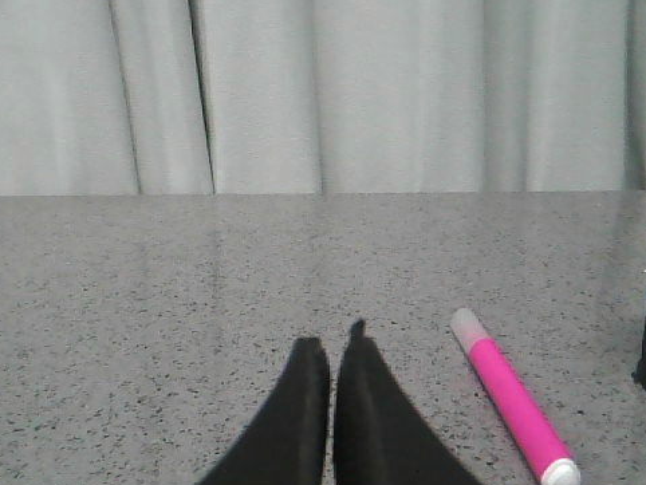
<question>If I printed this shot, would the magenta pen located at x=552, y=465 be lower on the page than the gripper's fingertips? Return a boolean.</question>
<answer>True</answer>
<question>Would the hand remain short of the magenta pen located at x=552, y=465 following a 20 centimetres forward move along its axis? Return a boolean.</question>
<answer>False</answer>
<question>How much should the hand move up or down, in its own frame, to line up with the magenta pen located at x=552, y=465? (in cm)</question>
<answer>Down 10.8 centimetres</answer>
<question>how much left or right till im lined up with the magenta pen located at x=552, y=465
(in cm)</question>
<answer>Right 8.3 centimetres</answer>
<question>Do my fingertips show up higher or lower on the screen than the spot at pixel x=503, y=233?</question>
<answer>Lower</answer>
